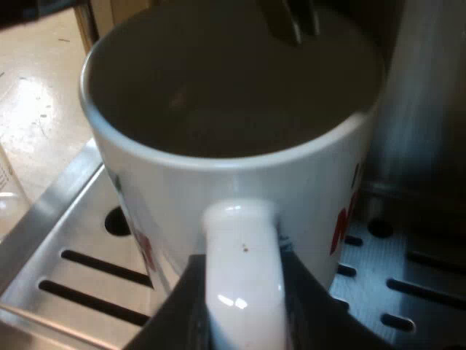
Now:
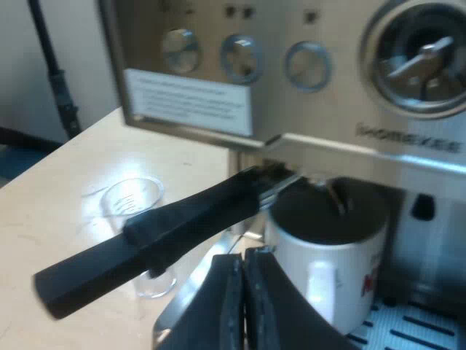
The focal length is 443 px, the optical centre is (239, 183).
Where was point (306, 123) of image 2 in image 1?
out of view
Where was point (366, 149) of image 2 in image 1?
out of view
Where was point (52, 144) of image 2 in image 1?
out of view
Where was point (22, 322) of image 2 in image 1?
out of view
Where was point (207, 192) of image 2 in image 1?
out of view
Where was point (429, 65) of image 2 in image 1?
out of view
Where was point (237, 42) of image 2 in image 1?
out of view
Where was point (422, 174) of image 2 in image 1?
out of view
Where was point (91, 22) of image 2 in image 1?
out of view
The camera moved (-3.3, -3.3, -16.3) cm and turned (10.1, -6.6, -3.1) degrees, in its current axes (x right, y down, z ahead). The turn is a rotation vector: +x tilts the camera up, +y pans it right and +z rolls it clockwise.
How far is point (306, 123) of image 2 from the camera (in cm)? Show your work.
Same point in image 1: out of view, so can't triangulate
Depth ≈ 19.5 cm
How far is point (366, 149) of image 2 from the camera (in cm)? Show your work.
Same point in image 1: out of view, so can't triangulate
Depth ≈ 18.9 cm
